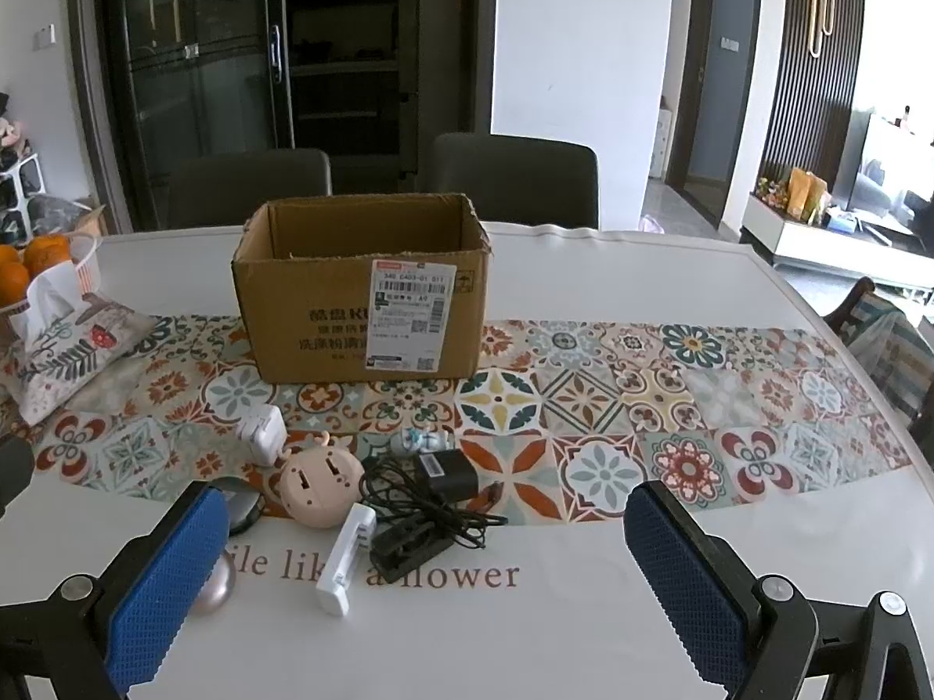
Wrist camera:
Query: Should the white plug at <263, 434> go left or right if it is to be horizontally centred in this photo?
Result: right
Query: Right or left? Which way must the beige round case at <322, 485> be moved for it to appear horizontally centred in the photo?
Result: right
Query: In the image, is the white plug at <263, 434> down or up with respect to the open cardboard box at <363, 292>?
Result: down
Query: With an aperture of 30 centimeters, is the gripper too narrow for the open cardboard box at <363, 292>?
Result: No
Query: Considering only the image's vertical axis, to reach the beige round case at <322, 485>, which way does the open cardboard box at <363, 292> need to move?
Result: down
